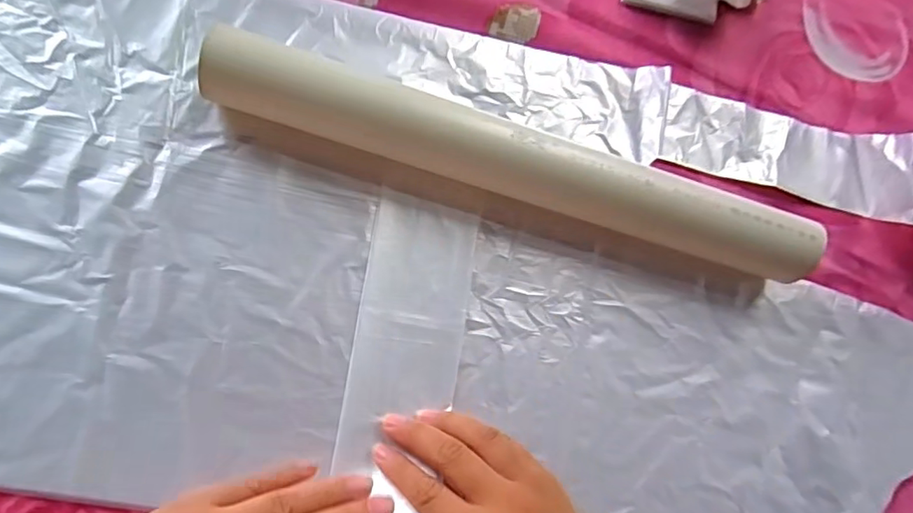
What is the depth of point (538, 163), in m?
0.284
